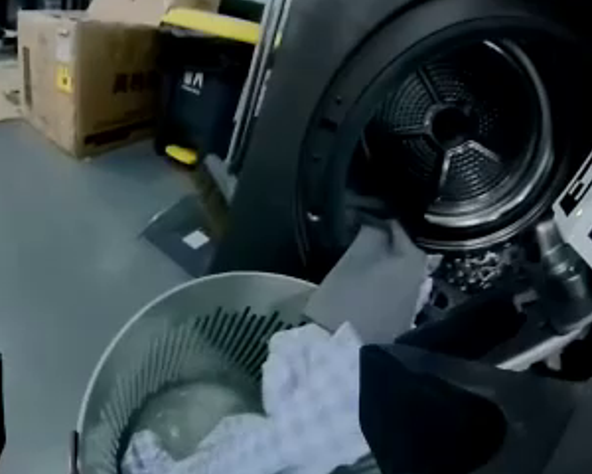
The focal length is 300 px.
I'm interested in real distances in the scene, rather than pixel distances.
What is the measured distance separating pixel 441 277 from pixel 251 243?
0.912 feet

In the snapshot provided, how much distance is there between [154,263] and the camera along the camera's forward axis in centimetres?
66.1

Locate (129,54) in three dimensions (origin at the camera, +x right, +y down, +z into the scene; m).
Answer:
(-0.524, -0.633, 0.794)

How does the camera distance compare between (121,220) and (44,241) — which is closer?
(44,241)

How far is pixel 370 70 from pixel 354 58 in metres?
0.020

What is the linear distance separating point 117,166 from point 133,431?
84.0 cm

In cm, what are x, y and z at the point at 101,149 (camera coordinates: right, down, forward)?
(-68.9, -32.5, 89.8)

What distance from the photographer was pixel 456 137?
71.6 centimetres

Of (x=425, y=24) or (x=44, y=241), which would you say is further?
(x=44, y=241)

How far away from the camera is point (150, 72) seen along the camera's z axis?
3.057ft

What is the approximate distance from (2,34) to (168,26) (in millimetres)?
2351

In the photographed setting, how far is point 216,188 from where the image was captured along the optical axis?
749mm

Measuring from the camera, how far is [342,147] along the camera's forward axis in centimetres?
34.6

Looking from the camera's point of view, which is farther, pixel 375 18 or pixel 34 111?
pixel 34 111

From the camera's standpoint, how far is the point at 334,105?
12.80 inches

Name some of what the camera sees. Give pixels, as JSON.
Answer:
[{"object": "cloth", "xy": [249, 457]}]

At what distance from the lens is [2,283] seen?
0.415 metres

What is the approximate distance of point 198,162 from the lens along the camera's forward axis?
1018 mm
